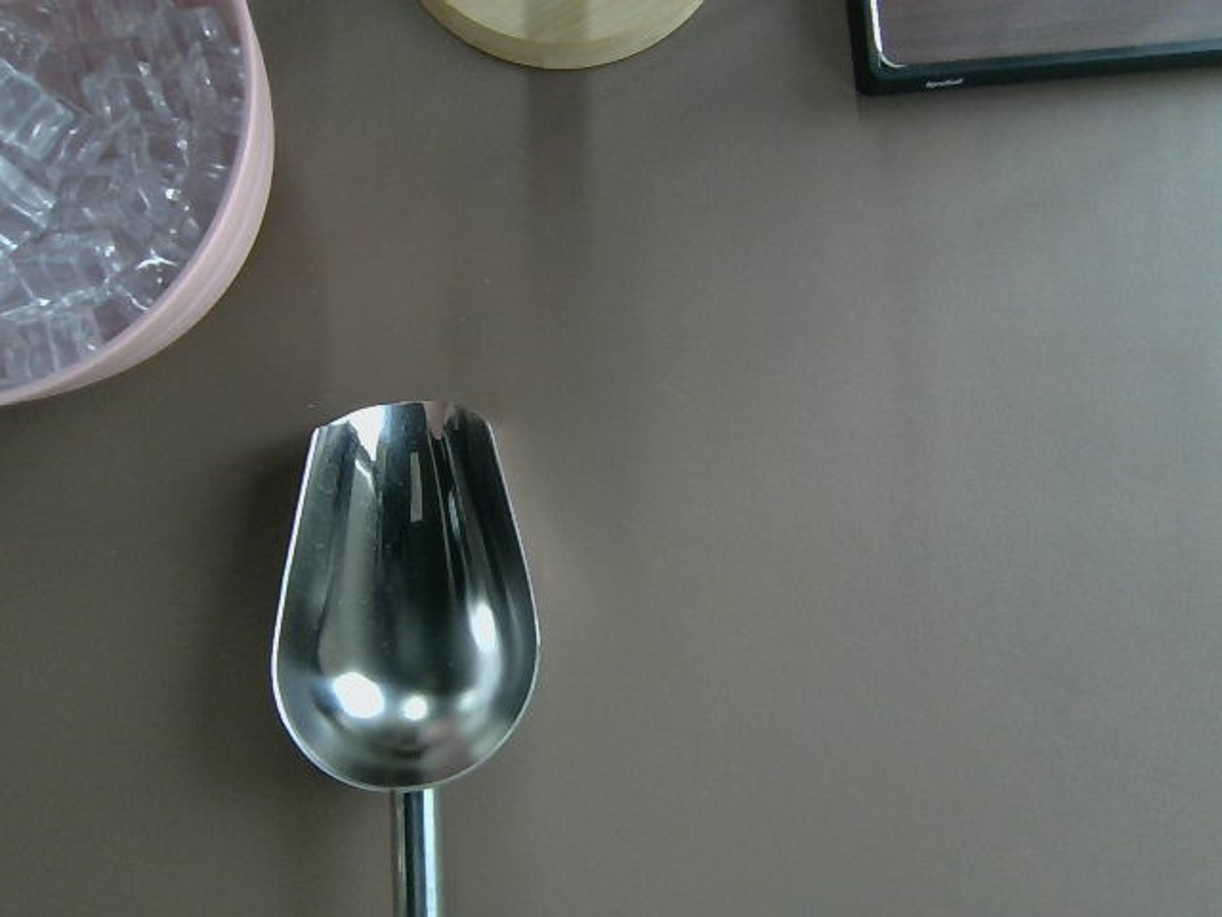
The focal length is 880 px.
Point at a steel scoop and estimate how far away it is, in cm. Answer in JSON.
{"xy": [405, 648], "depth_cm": 33.6}
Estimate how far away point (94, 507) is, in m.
0.359
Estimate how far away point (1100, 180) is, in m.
0.373
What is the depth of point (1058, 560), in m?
0.367
